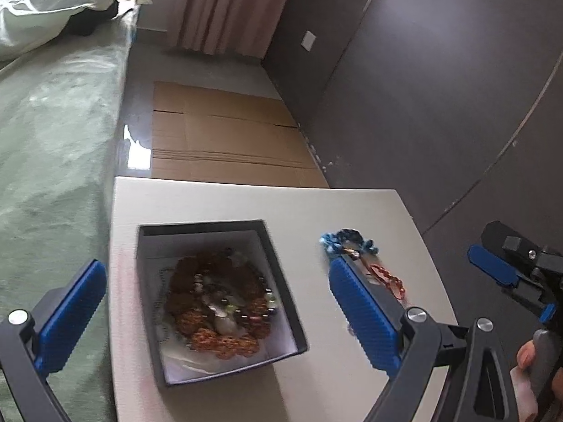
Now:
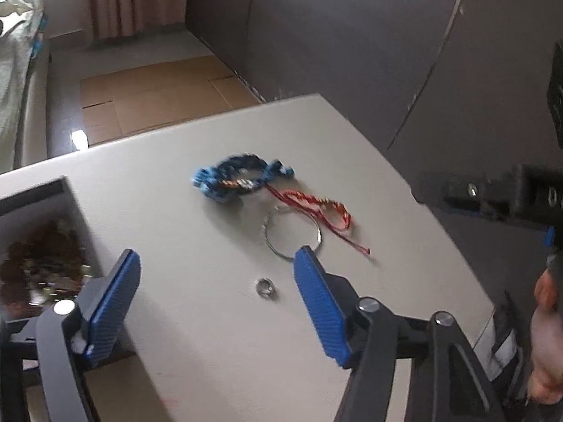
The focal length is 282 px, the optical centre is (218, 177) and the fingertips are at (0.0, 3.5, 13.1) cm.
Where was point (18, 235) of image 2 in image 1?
[191, 251]
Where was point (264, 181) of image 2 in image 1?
[360, 253]
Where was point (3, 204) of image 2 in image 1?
[200, 226]
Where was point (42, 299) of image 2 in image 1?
[224, 314]
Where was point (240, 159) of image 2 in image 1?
[349, 232]
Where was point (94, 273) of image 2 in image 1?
[287, 304]
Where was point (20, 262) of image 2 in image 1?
[192, 275]
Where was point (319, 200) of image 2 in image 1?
[389, 275]
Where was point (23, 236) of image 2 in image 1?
[197, 253]
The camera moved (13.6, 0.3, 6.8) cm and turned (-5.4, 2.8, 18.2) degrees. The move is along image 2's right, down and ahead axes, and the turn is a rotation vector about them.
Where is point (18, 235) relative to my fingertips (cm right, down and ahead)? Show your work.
In image 1: (191, 251)
Lens distortion: too large to triangulate
Depth: about 17.1 cm
Right of the camera: about -15.3 cm
Down from the camera: about 4.4 cm
Offset = (right, down, depth) - fingertips = (-15.3, 4.4, 17.1) - (0.0, 3.5, 13.1) = (-15.3, 0.9, 4.0) cm
Between the fingers? no
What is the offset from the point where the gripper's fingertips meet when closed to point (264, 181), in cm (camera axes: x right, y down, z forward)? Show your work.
In image 1: (360, 253)
Lens distortion: too large to triangulate
Depth: about 25.3 cm
Right of the camera = (x - centre x) * depth / focal length = (264 - 218) * 25.3 / 282 = 4.1 cm
Down from the camera = (y - centre y) * depth / focal length = (181 - 177) * 25.3 / 282 = 0.4 cm
Offset = (right, down, depth) - fingertips = (4.1, 0.4, 25.3) - (0.0, 3.5, 13.1) = (4.1, -3.1, 12.2) cm
Between the fingers? no
